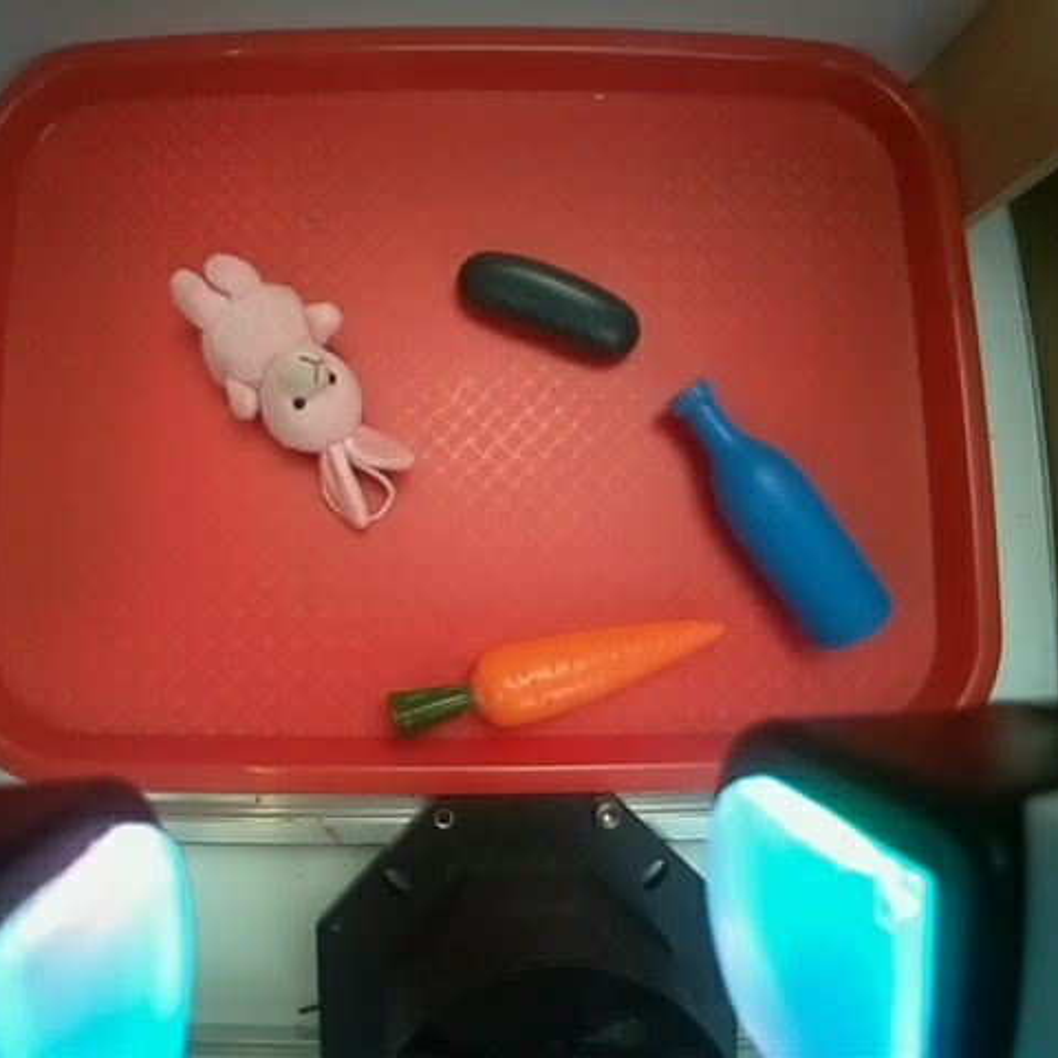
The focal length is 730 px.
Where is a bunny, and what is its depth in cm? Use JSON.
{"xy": [276, 369], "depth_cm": 24.9}
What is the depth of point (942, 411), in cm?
27.9
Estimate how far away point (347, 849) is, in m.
0.269
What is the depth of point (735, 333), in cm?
28.5
